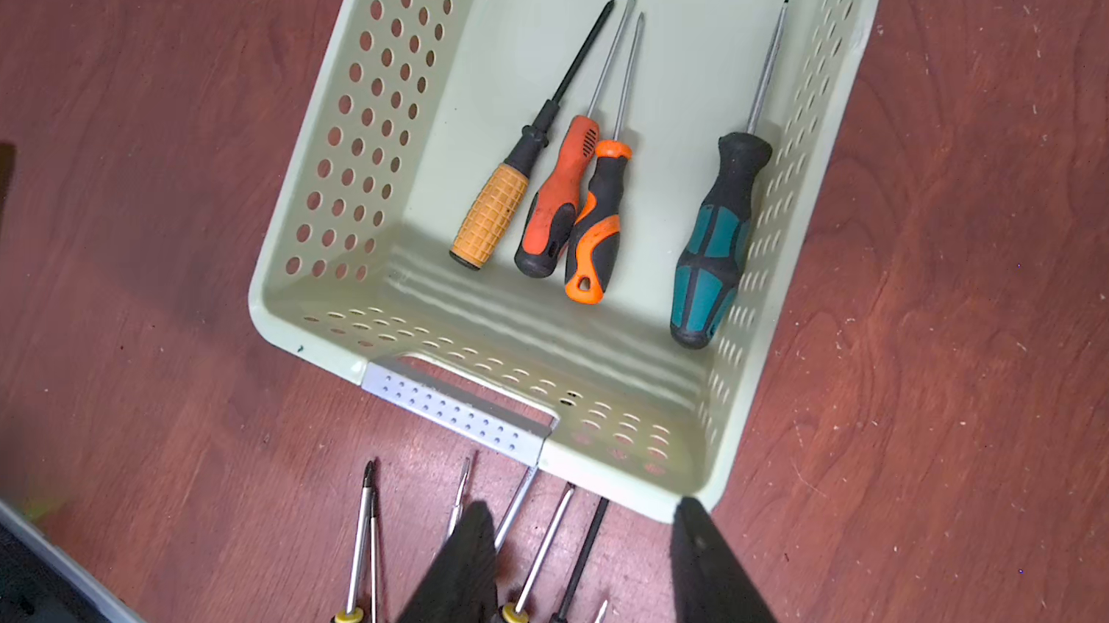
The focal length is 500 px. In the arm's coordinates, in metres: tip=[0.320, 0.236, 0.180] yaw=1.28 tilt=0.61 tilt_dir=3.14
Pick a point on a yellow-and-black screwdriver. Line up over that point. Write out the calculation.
Yellow-and-black screwdriver: at (510, 618)
Spot straight below the gripper: (641, 386)
Offset right in the image: about -0.067 m
Offset up in the image: about -0.108 m
Image right, in the arm's axes = (cos(yaw), sin(yaw)) = (cos(1.28), sin(1.28)) = (0.287, 0.958)
Image up, in the arm's axes = (-sin(yaw), cos(yaw)) = (-0.958, 0.287)
Move = offset right * image right + offset up * image up = -0.067 * (0.287, 0.958) + (-0.108) * (-0.958, 0.287) = (0.084, -0.095) m
Goal = tip + move = (0.320, 0.236) + (0.084, -0.095) = (0.404, 0.141) m
Distance to move = sqrt(0.084^2 + (-0.095)^2) = 0.127 m
Lined up to begin with (within 0.02 m)? 0.127 >= 0.02, so no
